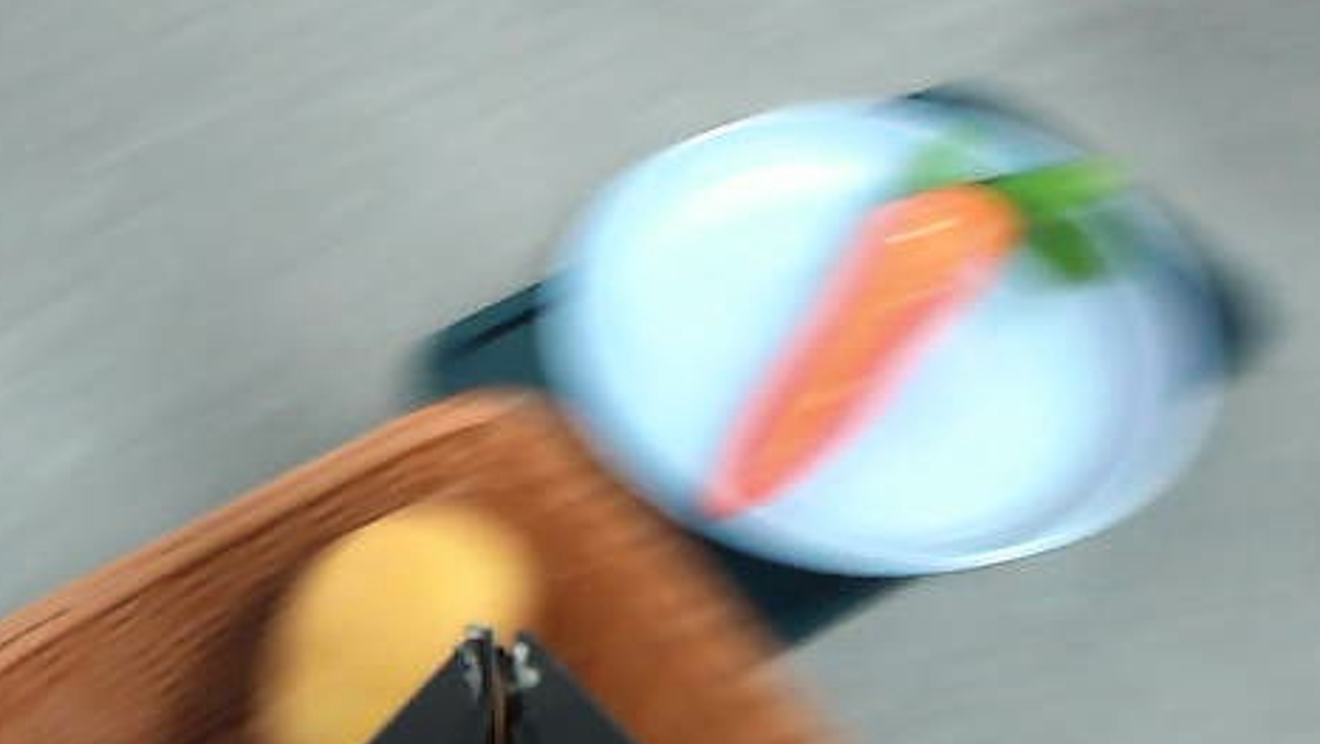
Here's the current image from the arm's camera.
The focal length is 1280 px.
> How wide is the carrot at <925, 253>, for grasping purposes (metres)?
About 0.038 metres
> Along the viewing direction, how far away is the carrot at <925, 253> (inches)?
About 18.7 inches
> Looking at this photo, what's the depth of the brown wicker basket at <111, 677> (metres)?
About 0.363 metres
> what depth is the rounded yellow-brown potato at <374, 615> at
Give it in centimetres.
About 33.1 centimetres
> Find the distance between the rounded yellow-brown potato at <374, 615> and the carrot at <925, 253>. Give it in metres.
About 0.263 metres
